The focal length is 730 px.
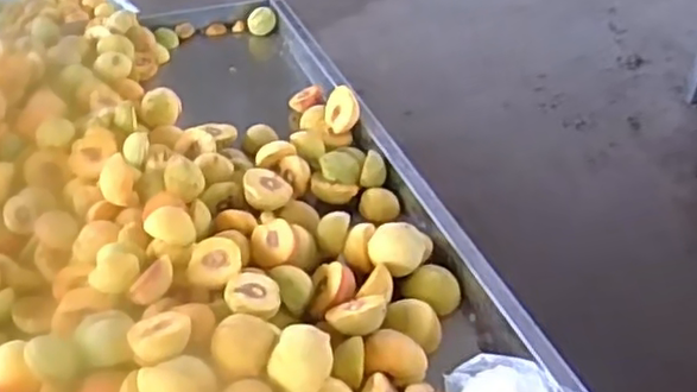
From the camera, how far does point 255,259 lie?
87.1 cm

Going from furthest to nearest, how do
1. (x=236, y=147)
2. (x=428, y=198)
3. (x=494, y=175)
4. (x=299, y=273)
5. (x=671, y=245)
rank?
(x=494, y=175), (x=671, y=245), (x=236, y=147), (x=428, y=198), (x=299, y=273)

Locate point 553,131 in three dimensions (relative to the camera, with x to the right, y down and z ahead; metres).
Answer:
(0.542, -0.181, 2.157)

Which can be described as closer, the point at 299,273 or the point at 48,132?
the point at 299,273

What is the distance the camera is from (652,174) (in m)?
1.99

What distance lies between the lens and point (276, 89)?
4.516ft

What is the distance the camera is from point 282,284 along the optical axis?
0.84 meters

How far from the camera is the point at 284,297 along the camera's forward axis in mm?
838

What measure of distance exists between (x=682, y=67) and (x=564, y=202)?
799mm

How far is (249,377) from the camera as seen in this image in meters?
0.71

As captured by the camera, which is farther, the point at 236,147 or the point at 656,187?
the point at 656,187

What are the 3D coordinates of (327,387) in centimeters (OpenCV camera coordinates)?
(-2.4, 18.2, 71.5)

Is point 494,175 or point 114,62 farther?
point 494,175

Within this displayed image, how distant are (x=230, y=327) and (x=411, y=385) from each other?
0.18 metres

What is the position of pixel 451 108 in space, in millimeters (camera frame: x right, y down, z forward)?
(299, -270, 2340)

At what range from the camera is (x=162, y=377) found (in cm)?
68.8

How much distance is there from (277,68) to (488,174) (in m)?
0.94

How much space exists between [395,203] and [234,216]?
23.2 centimetres

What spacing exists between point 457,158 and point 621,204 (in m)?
0.45

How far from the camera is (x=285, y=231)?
0.87m

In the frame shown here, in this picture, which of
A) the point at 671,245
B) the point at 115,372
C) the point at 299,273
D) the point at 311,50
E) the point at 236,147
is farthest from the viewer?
the point at 671,245

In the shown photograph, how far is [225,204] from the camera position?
0.97 meters

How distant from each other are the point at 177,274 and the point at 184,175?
17.2 cm
